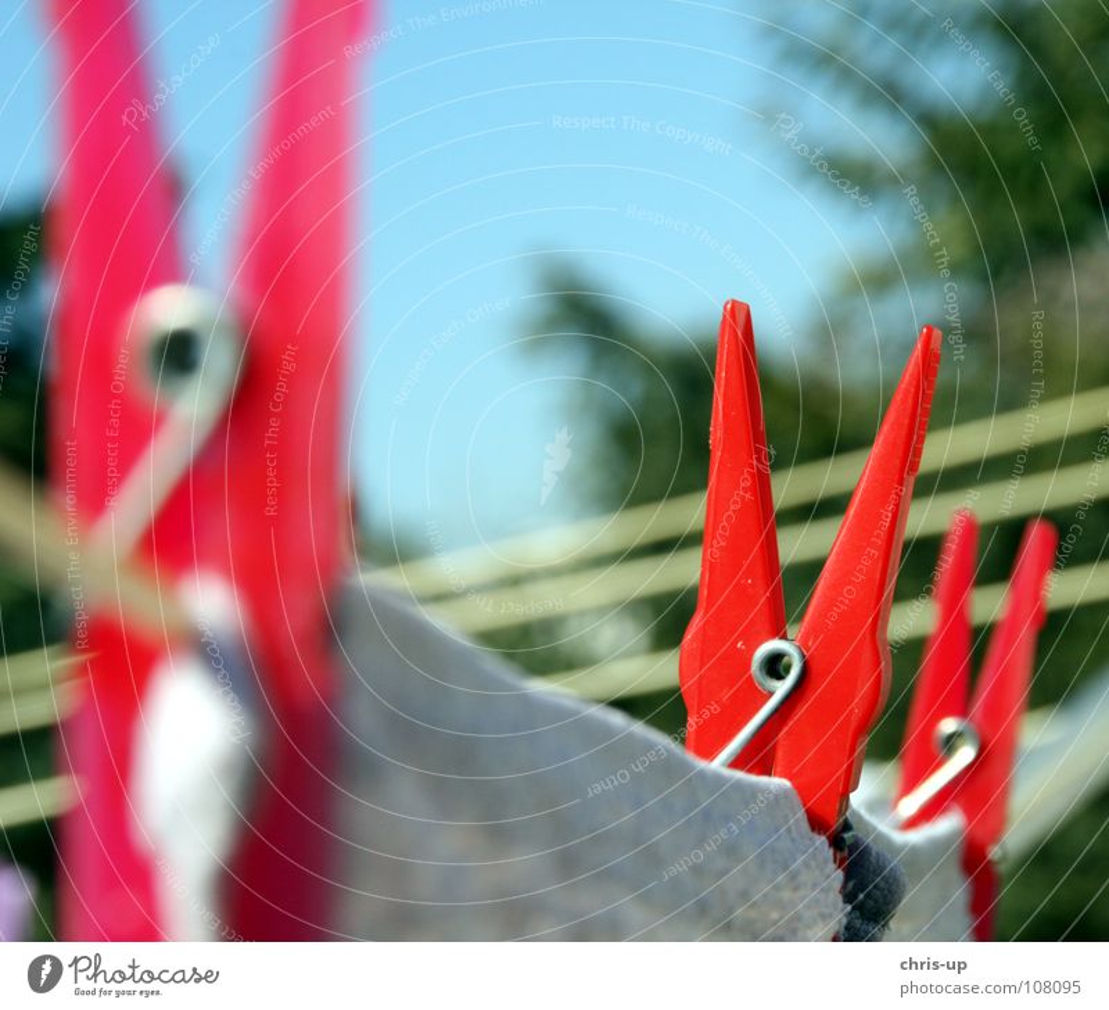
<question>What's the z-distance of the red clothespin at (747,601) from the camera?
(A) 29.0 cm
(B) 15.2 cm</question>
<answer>(A)</answer>
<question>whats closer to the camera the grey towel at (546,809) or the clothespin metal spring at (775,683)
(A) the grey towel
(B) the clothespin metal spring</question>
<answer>(A)</answer>
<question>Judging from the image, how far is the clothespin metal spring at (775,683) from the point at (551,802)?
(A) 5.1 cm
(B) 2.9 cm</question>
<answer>(A)</answer>
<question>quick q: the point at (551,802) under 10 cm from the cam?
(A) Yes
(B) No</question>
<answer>(B)</answer>
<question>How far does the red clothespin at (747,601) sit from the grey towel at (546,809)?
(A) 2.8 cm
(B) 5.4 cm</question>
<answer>(B)</answer>
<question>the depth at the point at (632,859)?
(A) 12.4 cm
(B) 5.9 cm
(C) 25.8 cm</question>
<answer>(C)</answer>
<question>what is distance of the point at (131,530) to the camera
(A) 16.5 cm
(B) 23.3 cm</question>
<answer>(B)</answer>
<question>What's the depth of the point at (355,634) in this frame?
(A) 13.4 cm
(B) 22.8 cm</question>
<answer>(B)</answer>
